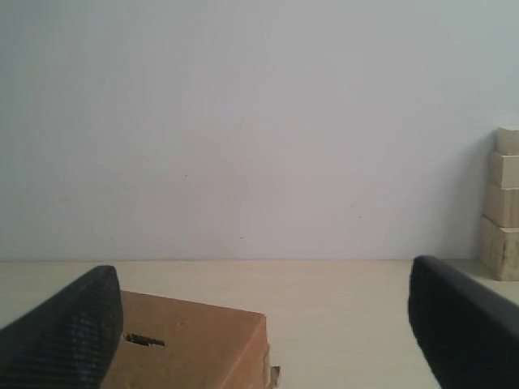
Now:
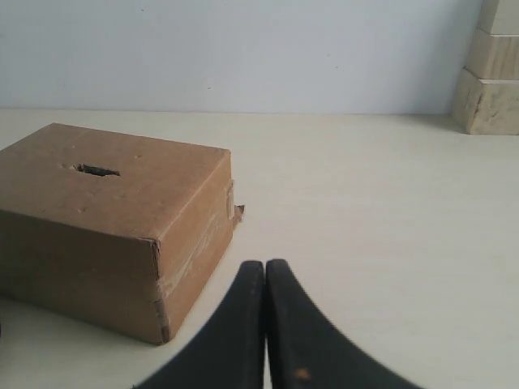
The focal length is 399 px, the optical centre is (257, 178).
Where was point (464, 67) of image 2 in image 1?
[483, 215]
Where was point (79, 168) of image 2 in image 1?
[127, 338]
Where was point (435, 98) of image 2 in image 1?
[459, 244]
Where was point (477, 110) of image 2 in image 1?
[504, 257]
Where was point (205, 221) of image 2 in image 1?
out of view
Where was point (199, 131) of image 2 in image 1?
[232, 281]
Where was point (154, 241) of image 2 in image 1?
out of view
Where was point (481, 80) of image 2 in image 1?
[502, 229]
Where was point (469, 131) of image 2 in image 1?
[500, 277]
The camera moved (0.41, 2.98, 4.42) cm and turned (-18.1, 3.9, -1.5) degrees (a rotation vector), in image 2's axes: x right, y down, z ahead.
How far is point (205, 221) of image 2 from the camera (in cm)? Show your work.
Match in image 1: out of view, so can't triangulate
Depth by eye ≈ 32.1 cm
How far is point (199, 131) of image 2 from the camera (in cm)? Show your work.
Match in image 1: (232, 281)
Lens distortion: small
Without the rotation = (232, 281) rotated by (18.1, -3.9, 1.5) degrees = (205, 152)
Shift in y = 152 − 131 = 21 px
Pixels from centre = 152 − 178 = -26 px
Depth = (focal length × move down − pixels from centre × move ahead) ÷ shift = (399 × 2.98 − (-26) × 4.42) ÷ 21 = (1189.02 − (-114.92)) ÷ 21 = 1303.94 ÷ 21 = 62.1 cm
